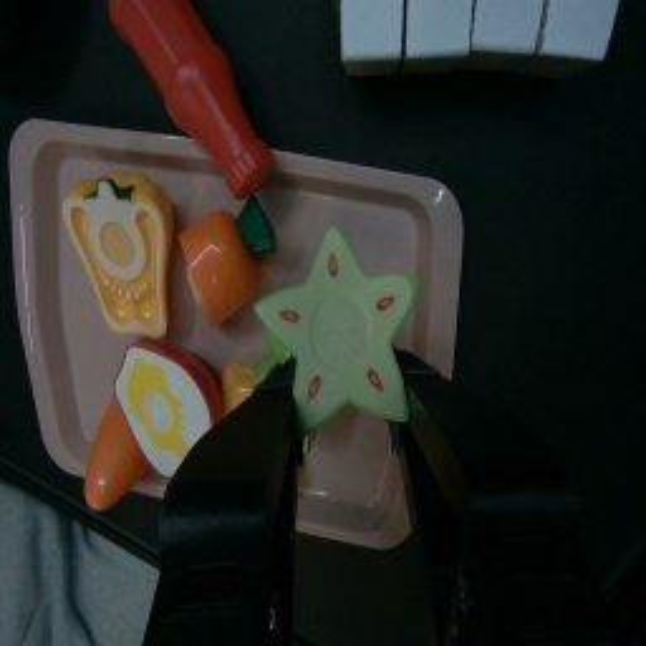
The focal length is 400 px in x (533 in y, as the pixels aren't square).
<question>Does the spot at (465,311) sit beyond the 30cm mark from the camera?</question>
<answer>No</answer>
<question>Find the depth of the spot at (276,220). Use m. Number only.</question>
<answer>0.176</answer>
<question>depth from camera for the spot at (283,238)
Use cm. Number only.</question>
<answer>17.7</answer>
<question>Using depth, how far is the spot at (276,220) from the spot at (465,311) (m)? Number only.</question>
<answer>0.089</answer>
